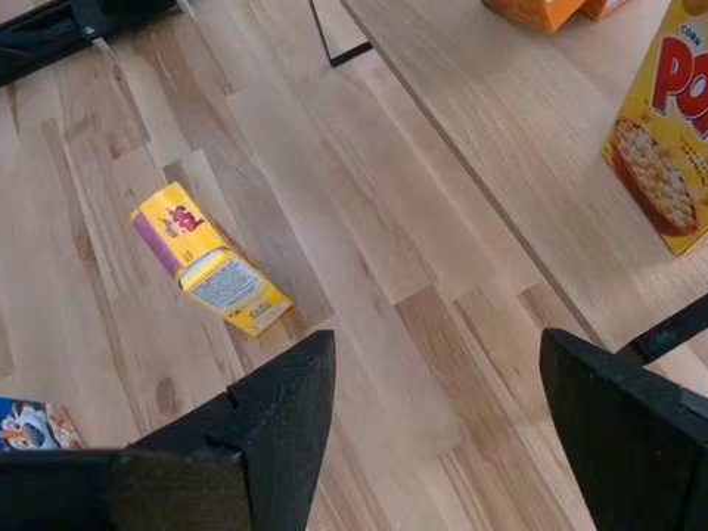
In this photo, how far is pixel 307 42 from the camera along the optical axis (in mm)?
536

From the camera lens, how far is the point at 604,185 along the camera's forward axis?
244mm

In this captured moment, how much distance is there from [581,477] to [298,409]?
0.172 ft

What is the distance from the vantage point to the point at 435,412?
0.359 meters

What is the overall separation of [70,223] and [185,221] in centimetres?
25.6

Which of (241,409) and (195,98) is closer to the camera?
(241,409)

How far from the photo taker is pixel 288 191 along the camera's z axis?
1.523 ft

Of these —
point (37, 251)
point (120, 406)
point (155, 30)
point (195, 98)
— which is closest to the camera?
point (120, 406)

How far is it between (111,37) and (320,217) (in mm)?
381

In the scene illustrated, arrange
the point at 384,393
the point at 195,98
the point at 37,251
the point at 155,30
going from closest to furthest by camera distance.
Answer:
the point at 384,393, the point at 37,251, the point at 195,98, the point at 155,30

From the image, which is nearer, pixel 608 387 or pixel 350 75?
pixel 608 387

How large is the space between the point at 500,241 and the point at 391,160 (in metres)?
0.131

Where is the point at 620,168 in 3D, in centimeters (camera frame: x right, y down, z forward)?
(14.0, -5.1, 23.9)

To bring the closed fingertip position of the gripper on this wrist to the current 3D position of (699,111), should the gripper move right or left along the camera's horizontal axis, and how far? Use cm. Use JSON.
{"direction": "right", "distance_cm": 11.5}

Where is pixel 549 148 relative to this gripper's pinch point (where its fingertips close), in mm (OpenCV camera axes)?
(89, -85, 151)

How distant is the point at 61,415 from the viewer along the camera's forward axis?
1.343ft

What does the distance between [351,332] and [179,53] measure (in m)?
0.397

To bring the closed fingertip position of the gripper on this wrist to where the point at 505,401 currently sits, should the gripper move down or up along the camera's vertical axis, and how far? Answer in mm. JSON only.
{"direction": "down", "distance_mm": 85}

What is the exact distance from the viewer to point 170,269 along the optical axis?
306mm

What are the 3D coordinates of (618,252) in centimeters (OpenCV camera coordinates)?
(13.4, -0.6, 22.9)

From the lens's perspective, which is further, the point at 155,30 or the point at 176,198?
the point at 155,30

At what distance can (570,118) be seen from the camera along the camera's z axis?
26.4 cm

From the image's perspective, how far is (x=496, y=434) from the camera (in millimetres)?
344

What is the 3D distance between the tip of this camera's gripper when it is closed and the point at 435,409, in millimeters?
271

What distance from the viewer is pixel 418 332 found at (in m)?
0.385

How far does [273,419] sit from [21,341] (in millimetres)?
485

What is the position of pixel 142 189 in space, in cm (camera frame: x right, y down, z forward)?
(-21.1, -7.6, 50.0)
